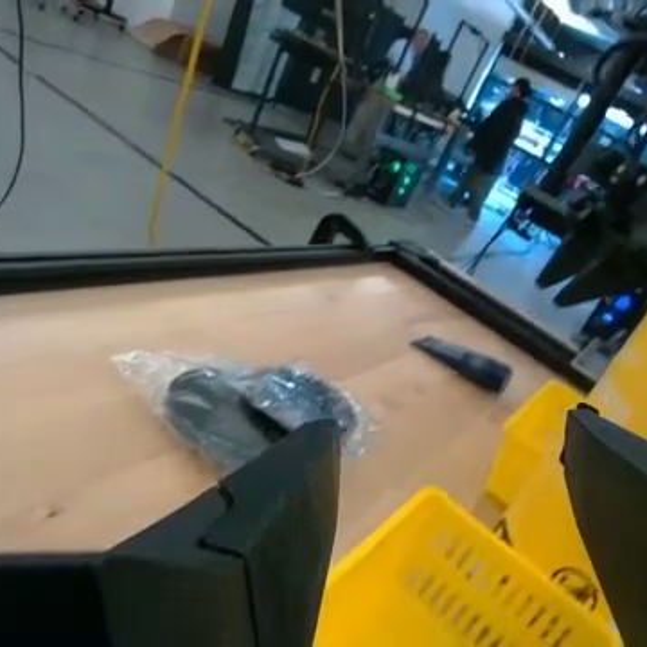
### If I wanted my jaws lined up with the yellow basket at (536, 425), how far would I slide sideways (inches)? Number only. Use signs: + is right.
3.9

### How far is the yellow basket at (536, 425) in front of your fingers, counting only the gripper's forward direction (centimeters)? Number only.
30.6

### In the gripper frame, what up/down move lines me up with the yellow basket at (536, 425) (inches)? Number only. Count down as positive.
6.7

